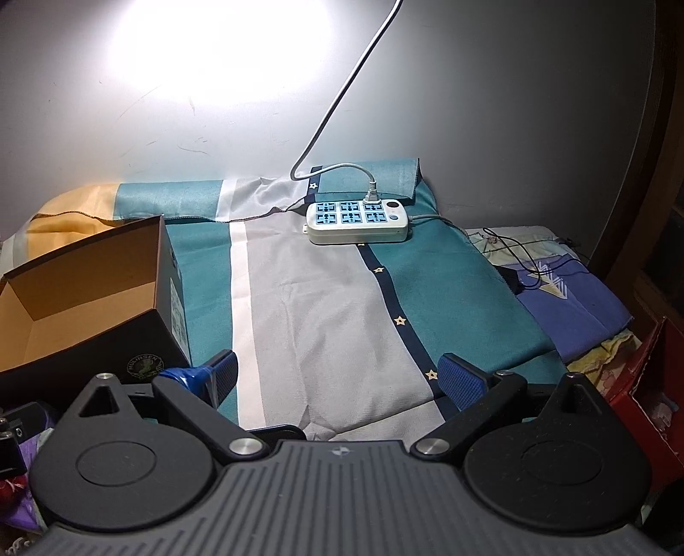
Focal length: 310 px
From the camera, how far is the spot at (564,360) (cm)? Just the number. 44.8
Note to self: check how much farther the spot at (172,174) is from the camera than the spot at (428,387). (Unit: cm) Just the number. 24.7
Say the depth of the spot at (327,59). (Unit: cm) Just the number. 50.2
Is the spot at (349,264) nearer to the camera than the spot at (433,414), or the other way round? spot at (433,414)
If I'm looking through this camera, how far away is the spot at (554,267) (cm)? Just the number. 63.6
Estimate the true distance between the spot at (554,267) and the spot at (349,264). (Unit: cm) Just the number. 51.5
